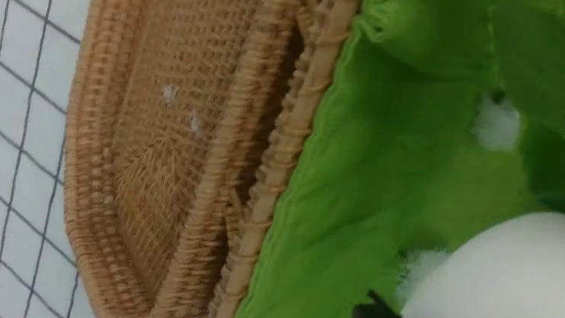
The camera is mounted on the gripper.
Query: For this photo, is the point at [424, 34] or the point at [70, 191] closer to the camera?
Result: point at [424, 34]
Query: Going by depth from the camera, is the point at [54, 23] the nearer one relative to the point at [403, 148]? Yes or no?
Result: no
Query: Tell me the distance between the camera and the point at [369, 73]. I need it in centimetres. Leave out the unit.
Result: 20.6
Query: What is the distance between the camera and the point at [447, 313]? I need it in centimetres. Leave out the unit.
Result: 10.5
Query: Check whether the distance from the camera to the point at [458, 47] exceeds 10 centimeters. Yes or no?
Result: yes
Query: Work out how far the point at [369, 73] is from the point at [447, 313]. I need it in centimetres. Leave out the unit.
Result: 11.3
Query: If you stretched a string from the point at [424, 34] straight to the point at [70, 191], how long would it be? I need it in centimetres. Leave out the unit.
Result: 24.8
